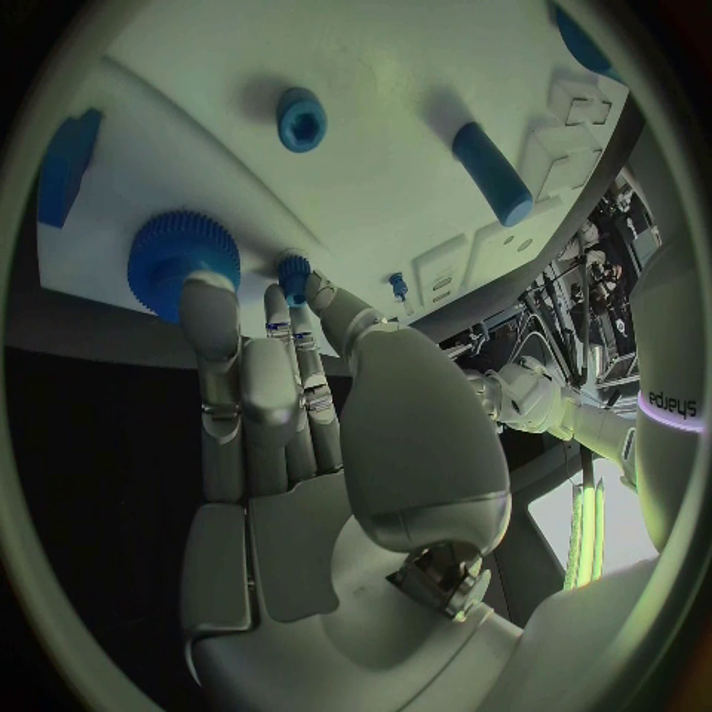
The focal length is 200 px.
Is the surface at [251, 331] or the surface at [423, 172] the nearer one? The surface at [423, 172]
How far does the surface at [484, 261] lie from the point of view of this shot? 189 mm
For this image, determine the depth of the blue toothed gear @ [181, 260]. 65 mm
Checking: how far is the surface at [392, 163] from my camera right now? 69 mm
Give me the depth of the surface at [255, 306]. 145 mm
